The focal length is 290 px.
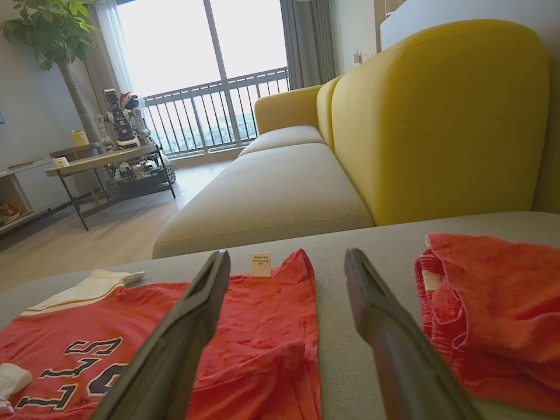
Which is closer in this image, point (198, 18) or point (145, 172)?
point (145, 172)

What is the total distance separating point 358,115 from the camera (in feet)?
2.774

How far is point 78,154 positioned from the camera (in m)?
2.889

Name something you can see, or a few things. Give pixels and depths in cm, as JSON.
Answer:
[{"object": "yellow backrest", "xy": [433, 116], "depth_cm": 55.4}, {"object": "garment", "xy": [259, 332], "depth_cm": 28.1}]

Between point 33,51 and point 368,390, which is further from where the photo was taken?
point 33,51

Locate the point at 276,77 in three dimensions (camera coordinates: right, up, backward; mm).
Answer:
(-41, 1676, -3790)

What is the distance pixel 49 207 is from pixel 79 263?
123.3cm

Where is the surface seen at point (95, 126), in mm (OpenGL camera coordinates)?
(-2071, 937, -3296)

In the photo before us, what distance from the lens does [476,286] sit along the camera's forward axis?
22.7cm

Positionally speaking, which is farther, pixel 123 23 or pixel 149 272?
pixel 123 23

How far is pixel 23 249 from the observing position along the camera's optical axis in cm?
195.9

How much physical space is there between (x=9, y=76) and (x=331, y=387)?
12.080 ft

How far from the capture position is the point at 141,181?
9.516 feet

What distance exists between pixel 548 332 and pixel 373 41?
195.7cm

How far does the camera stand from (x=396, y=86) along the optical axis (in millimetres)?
572

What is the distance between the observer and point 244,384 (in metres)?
0.204

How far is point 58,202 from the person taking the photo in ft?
8.281

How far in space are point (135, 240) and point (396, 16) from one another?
1822mm
